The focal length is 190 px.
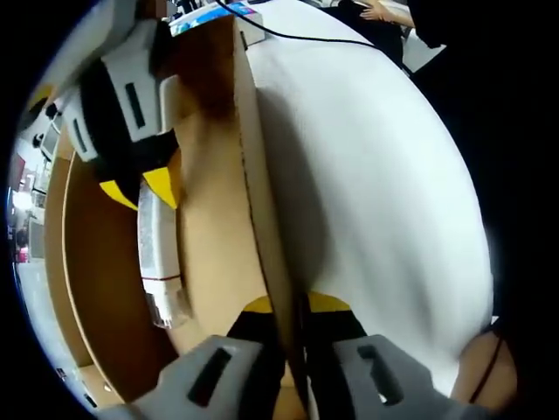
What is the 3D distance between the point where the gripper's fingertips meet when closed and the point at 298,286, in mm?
9

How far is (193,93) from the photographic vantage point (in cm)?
13.0

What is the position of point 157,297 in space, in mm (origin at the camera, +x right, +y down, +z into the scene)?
(-104, 67, 104)

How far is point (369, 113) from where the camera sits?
146 millimetres

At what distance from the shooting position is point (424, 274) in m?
0.12

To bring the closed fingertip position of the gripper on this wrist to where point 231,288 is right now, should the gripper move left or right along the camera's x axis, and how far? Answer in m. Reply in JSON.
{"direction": "left", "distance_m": 0.043}

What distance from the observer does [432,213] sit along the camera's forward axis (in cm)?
12.7

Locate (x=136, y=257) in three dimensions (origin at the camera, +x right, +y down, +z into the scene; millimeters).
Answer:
(-155, 46, 132)

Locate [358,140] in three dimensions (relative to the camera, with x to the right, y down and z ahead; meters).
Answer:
(0.057, -0.061, 0.141)

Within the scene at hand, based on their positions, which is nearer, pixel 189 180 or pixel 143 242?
pixel 143 242

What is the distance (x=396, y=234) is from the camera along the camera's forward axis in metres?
0.13

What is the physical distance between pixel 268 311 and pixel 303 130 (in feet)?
0.45

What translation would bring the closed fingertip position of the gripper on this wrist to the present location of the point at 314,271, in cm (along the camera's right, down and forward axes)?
(2.0, -0.7, 0.3)

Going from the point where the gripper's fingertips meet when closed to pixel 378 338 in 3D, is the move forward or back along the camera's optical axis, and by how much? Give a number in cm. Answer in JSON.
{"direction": "back", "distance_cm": 6.9}

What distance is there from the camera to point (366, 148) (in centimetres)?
14.0

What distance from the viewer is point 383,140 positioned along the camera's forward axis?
14.0 centimetres

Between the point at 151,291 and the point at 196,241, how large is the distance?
0.193 ft

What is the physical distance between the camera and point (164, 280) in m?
0.11

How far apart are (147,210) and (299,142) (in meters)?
0.13

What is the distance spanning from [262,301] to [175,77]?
0.14 metres

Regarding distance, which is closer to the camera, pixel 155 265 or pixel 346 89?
pixel 155 265

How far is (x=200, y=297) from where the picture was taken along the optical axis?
0.13m

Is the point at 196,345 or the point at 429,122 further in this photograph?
the point at 429,122

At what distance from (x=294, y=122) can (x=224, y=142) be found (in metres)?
0.06

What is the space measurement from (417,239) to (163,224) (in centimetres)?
20.3
